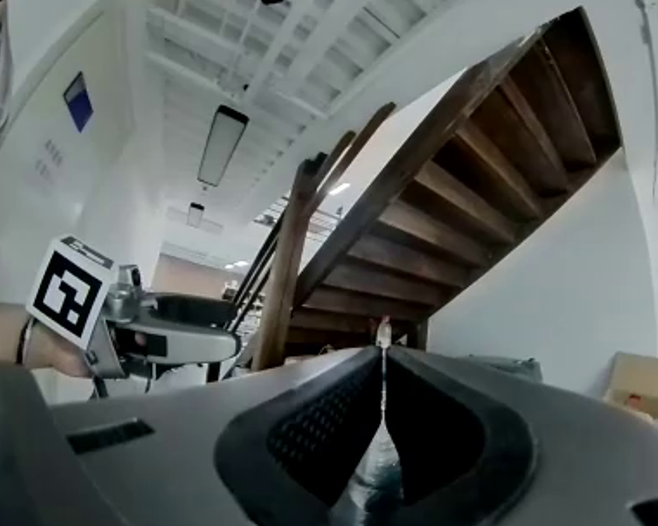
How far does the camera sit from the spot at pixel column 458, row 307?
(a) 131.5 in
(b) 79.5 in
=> b
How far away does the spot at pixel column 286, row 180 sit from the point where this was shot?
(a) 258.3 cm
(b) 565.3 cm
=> a
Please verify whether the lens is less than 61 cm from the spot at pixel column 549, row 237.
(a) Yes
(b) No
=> b
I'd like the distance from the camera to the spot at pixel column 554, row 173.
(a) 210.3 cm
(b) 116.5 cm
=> b
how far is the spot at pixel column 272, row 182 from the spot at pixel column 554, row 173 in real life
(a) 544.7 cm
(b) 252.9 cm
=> b
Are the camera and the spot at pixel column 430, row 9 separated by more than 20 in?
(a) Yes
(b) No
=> a
